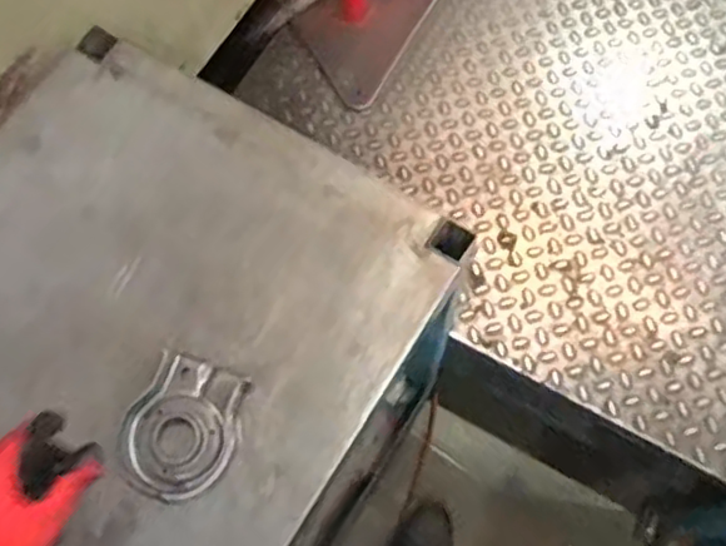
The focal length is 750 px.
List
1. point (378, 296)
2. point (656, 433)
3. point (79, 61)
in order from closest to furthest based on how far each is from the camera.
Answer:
point (378, 296)
point (79, 61)
point (656, 433)

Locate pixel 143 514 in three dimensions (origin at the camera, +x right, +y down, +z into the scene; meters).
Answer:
(-0.194, 0.213, 0.665)

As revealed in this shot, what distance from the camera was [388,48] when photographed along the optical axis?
1.36 meters

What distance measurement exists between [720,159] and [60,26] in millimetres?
1045

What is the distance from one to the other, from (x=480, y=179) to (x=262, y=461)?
736mm

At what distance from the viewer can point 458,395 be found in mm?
1521

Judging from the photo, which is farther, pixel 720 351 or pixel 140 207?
pixel 720 351

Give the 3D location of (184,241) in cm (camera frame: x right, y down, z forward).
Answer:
(-18.0, -3.2, 76.1)

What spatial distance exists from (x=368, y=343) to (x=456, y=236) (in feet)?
0.47

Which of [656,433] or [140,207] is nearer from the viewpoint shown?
[140,207]

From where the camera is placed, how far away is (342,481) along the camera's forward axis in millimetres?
1270

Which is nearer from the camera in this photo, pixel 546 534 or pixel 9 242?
pixel 9 242

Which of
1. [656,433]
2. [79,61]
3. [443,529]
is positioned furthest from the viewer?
[443,529]

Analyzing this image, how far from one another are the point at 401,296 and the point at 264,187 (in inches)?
7.07

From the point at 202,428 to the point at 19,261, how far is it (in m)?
0.27

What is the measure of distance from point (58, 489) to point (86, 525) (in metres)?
0.18

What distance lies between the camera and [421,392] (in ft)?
4.29

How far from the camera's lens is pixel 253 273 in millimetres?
744

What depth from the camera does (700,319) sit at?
1.19 m

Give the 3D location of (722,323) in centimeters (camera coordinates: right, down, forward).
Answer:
(56.8, 8.0, 118.9)

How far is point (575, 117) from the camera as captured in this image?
1.32 meters

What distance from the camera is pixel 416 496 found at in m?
1.36

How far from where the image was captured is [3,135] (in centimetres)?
83.1
